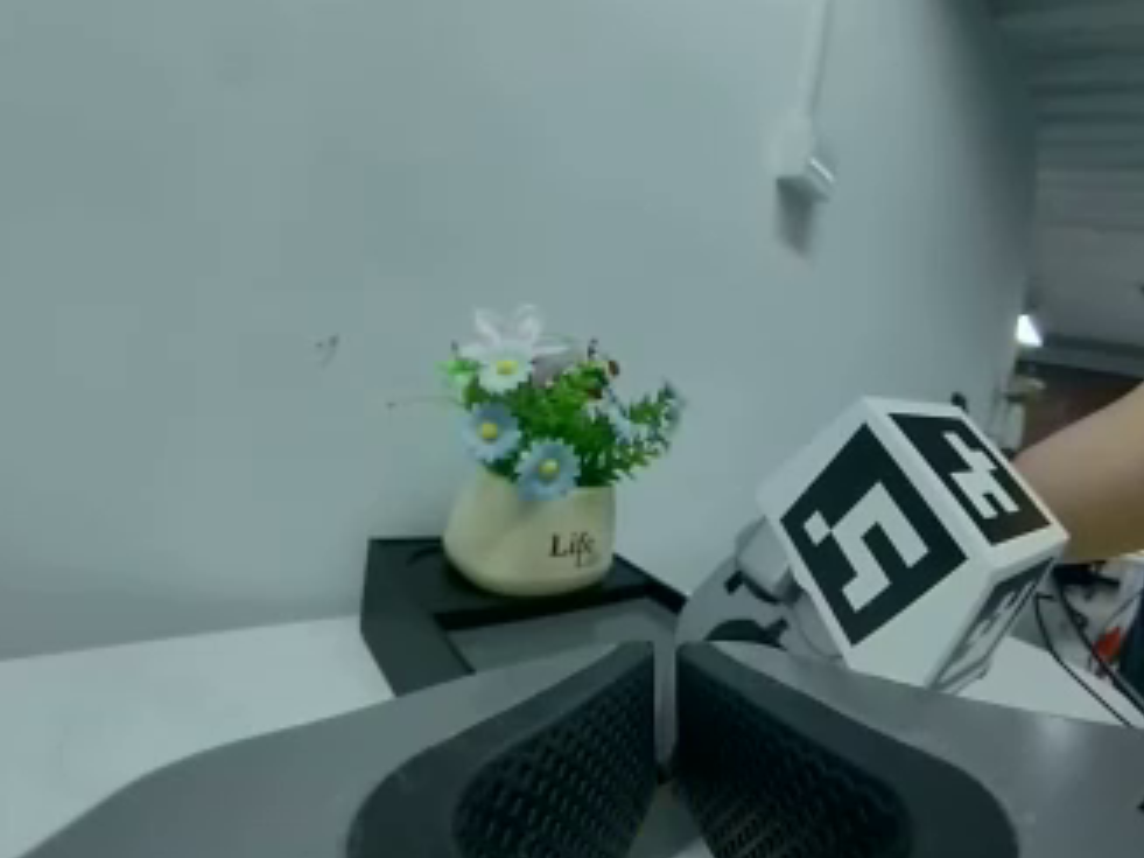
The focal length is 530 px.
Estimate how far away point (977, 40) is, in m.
1.28
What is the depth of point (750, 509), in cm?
76.8
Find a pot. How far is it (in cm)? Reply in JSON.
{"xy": [544, 513], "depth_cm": 33.6}
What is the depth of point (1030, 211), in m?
2.03
